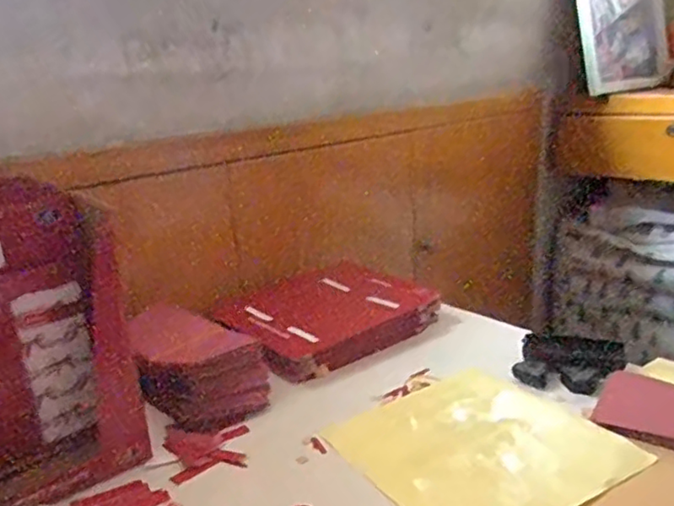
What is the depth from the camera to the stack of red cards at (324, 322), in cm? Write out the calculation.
Edges: (210, 315), (439, 296)
Actual span parallel to the image plane ≈ 31.1 cm
Span in the image = √((439 - 210)² + (315 - 296)²) = 230 px
Focal length ≈ 610 px
Distance = focal length · actual span / span in the image = 610 · 31.1 / 230 = 82.5 cm
